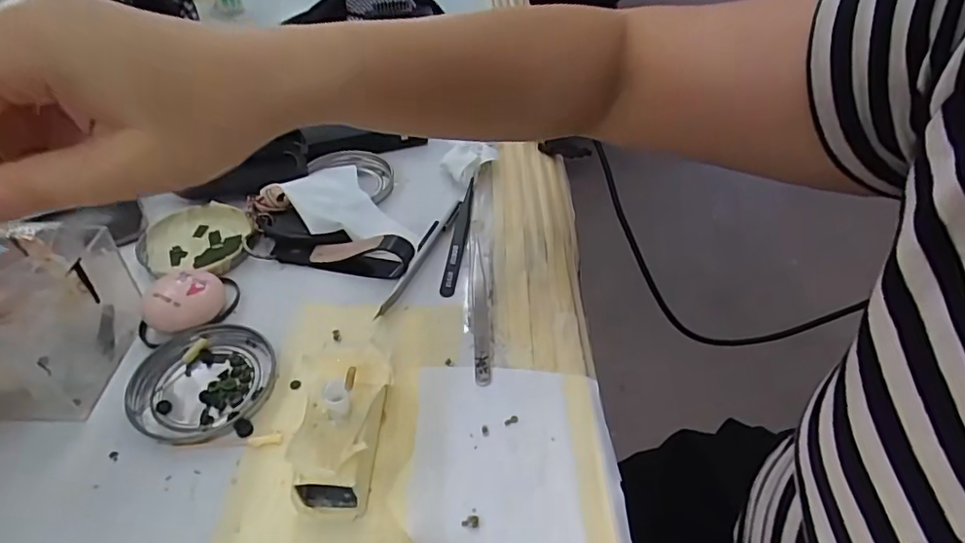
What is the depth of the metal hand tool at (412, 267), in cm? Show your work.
Edge pixels: (459, 200), (377, 318)
Physical span across the line of sight ≈ 10.6 cm
Span in pixels = sqrt((459 - 377)^2 + (318 - 200)^2) = 144 px
Focal length ≈ 550 px
Depth = focal length * physical span / span in pixels = 550 * 10.6 / 144 = 40.5 cm
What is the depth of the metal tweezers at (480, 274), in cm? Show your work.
Edge pixels: (480, 168), (481, 386)
Physical span across the line of sight ≈ 16.3 cm
Span in pixels = sqrt((481 - 480)^2 + (386 - 168)^2) = 218 px
Depth = focal length * physical span / span in pixels = 550 * 16.3 / 218 = 41.1 cm
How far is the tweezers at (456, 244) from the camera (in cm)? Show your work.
Edge pixels: (472, 177), (446, 297)
Physical span across the line of sight ≈ 9.4 cm
Span in pixels = sqrt((472 - 446)^2 + (297 - 177)^2) = 123 px
Depth = focal length * physical span / span in pixels = 550 * 9.4 / 123 = 42.0 cm
